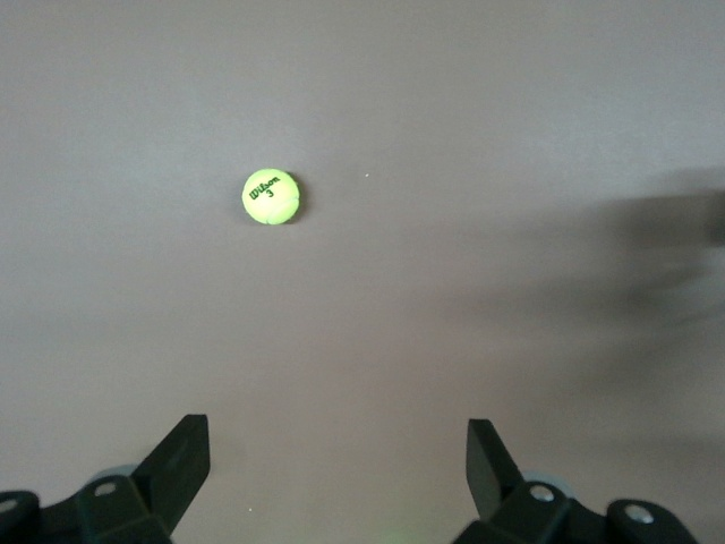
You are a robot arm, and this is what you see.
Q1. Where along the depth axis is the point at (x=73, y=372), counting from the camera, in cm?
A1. 63.3 cm.

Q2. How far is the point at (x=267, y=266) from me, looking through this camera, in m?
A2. 0.597 m.

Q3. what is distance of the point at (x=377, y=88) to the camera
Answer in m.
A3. 0.551 m.

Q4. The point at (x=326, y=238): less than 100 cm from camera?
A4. Yes.

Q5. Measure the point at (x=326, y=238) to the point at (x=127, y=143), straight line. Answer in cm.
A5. 28.8 cm.

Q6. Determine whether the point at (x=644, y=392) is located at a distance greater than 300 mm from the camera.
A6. Yes.

